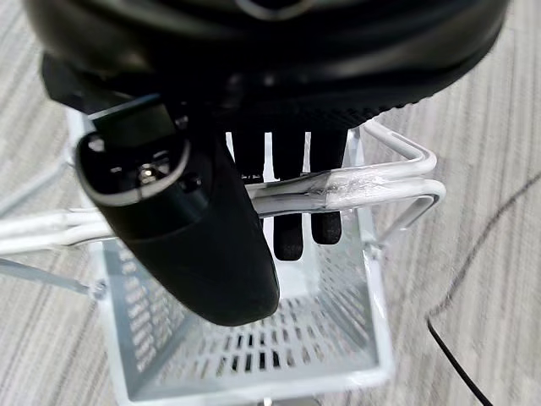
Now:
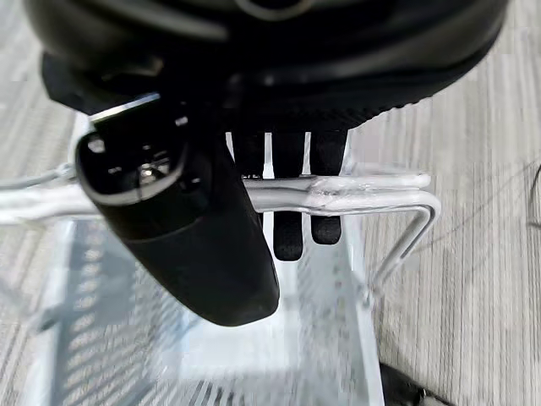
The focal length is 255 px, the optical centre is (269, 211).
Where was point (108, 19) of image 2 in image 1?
on the gripper
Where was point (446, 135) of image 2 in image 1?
hidden
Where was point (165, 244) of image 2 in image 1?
on the gripper
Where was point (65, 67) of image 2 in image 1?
on the gripper
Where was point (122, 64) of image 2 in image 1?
on the gripper
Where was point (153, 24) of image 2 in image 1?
on the gripper
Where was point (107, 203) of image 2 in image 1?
on the gripper
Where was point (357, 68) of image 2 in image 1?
on the gripper
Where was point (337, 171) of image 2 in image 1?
on the gripper
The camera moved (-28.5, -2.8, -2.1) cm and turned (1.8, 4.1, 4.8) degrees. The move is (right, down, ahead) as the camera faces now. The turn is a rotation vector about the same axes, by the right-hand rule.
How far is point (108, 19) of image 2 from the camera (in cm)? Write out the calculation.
Same point in image 1: it moves with the camera, so can't triangulate
Depth ≈ 4.0 cm
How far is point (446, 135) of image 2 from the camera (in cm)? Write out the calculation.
Same point in image 1: hidden, so can't triangulate
Depth ≈ 60.7 cm
